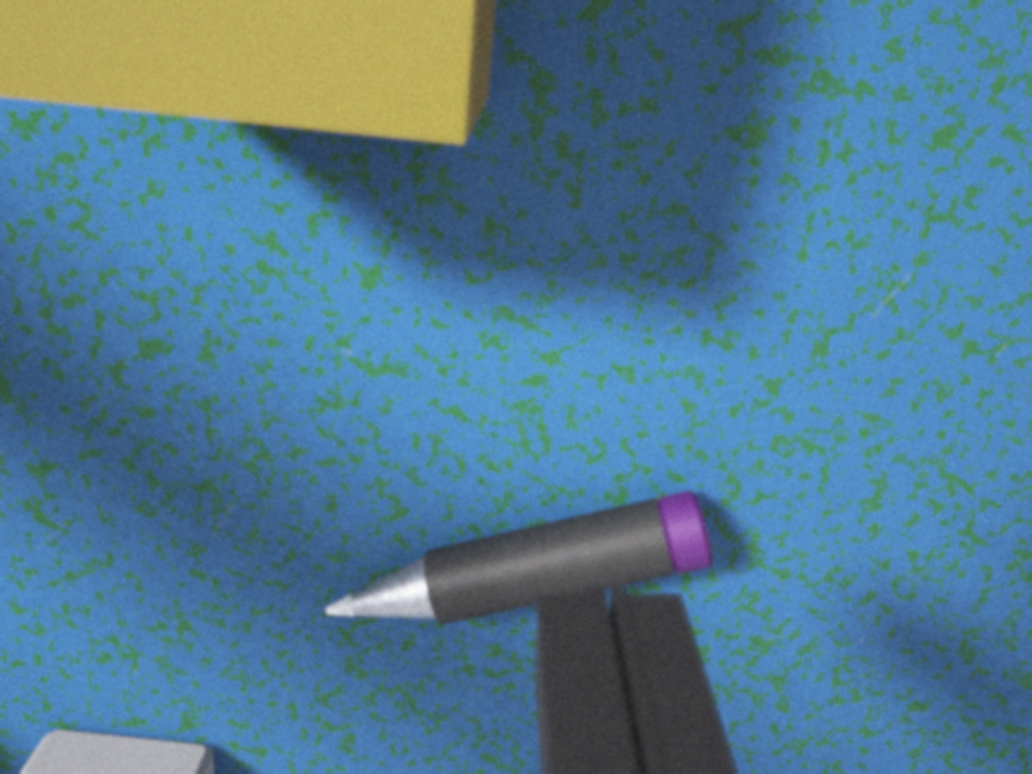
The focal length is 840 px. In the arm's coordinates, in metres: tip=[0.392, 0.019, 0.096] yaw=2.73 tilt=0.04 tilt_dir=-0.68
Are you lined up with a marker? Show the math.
Marker: at (542, 563)
Going straight down, the gripper lands at: (572, 357)
Offset right in the picture ~ -0.006 m
Offset up in the picture ~ -0.040 m
Picture right, in the arm's axes = (cos(yaw), sin(yaw)) = (cos(2.73), sin(2.73)) = (-0.916, 0.400)
Picture up, in the arm's axes = (-sin(yaw), cos(yaw)) = (-0.400, -0.916)
Move = offset right * picture right + offset up * picture up = -0.006 * (-0.916, 0.400) + (-0.040) * (-0.400, -0.916) = (0.021, 0.034) m
Target = tip + move = (0.392, 0.019) + (0.021, 0.034) = (0.413, 0.053) m
Length of the move = sqrt(0.021**2 + 0.034**2) = 0.040 m
Lined up (within 0.02 m)? 0.040 >= 0.02, so no
